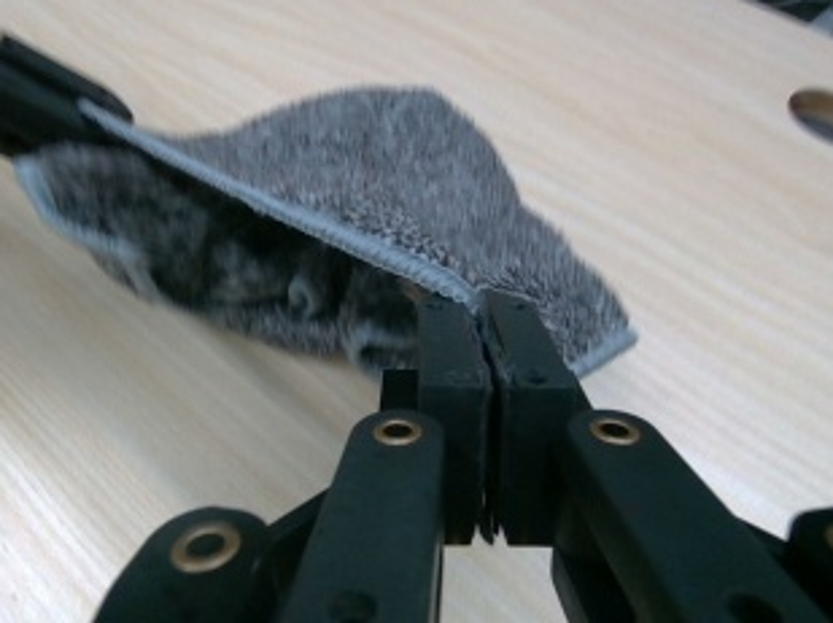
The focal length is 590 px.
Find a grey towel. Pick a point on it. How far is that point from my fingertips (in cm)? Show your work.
Where the fingertips would meet: at (465, 333), depth: about 11.2 cm
Grey towel: at (367, 214), depth: about 17.8 cm
Ahead = object depth - fingertip depth = 17.8 - 11.2 = 6.6 cm
Right of the fingertips: about -2.4 cm
Down from the fingertips: about -3.2 cm
Straight-line distance = sqrt(ahead^2 + right^2 + down^2) = sqrt(6.6^2 + (-2.4)^2 + (-3.2)^2) = 7.7 cm
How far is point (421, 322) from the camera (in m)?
0.100
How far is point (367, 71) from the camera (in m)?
0.305
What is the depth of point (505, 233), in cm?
19.2
